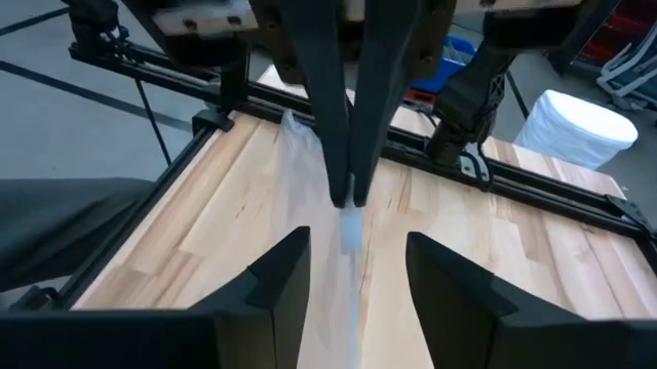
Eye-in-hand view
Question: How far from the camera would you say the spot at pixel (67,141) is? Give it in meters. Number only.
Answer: 1.513

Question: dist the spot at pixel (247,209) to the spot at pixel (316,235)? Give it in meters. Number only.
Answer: 0.094

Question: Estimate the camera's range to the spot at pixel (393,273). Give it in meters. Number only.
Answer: 0.407

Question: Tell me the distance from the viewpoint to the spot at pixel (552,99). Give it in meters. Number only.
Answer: 1.560

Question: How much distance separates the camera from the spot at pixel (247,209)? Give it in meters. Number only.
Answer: 0.423

